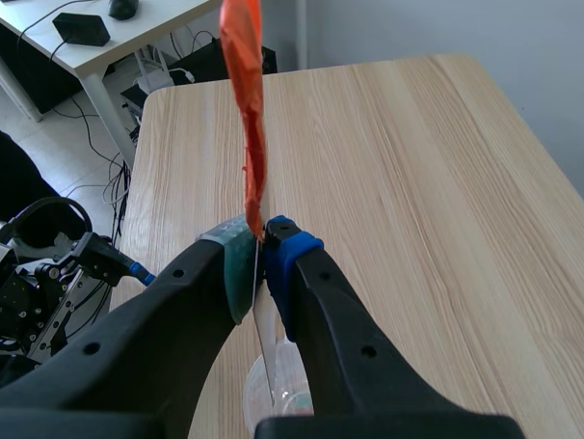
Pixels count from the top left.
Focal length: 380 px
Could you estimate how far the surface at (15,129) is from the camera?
1965 millimeters.
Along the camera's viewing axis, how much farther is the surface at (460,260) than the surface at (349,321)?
374 millimeters.
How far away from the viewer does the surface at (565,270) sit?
428 millimeters.
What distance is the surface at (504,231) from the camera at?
466 millimeters.
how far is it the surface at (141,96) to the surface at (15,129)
1254 millimeters.
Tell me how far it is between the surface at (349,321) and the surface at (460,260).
420 millimeters.
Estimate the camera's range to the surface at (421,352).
384 millimeters.
